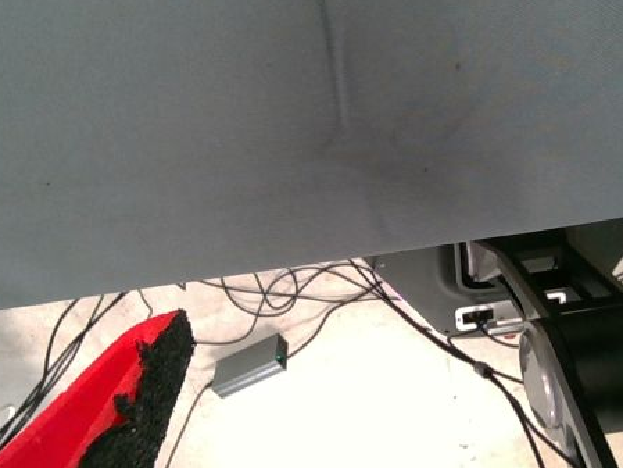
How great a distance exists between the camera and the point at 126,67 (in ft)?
0.669

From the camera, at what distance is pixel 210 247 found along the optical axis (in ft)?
0.816

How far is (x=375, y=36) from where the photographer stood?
19.6 centimetres

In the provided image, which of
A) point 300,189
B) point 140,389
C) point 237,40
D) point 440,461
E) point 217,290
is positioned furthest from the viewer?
point 440,461

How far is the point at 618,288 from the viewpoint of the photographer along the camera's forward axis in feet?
2.010

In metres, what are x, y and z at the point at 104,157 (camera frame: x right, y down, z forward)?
(-0.083, -0.031, 0.225)

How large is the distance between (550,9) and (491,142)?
0.183 ft

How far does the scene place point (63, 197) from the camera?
0.235 meters

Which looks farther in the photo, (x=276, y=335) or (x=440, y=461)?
(x=440, y=461)

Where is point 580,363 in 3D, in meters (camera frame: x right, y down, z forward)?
(0.257, 0.124, 0.495)

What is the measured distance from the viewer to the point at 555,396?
494mm

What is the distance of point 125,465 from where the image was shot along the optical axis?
0.079 m

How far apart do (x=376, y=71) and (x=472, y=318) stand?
2.906ft

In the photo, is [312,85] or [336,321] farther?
[336,321]

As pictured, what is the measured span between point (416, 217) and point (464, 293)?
2.583 ft

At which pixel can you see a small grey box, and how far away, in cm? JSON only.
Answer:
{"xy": [250, 365], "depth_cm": 145.9}

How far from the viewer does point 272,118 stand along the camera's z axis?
0.214m
